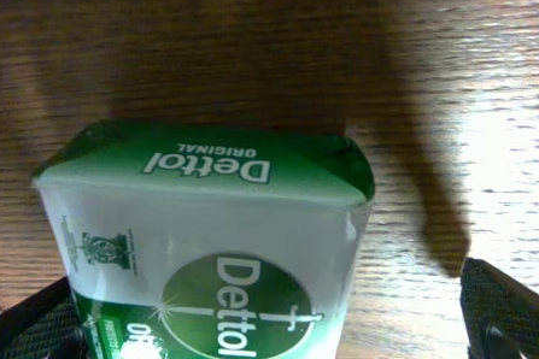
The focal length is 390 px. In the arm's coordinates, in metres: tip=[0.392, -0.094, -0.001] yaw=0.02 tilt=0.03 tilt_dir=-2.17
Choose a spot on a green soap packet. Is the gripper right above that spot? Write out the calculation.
Green soap packet: pixel (208, 216)
Going straight down, the gripper lands at: (275, 262)
Offset right in the image ≈ -0.010 m
Offset up in the image ≈ 0.034 m
Image right, in the arm's axes = (cos(yaw), sin(yaw)) = (cos(0.02), sin(0.02)) = (1.000, 0.020)
Image up, in the arm's axes = (-sin(yaw), cos(yaw)) = (-0.020, 1.000)
Move = offset right * image right + offset up * image up = -0.010 * (1.000, 0.020) + 0.034 * (-0.020, 1.000) = (-0.011, 0.034) m
Target = tip + move = (0.392, -0.094) + (-0.011, 0.034) = (0.381, -0.060) m
Length of the move = sqrt((-0.011)^2 + 0.034^2) = 0.036 m
Lined up (within 0.02 m)? 0.036 >= 0.02, so no
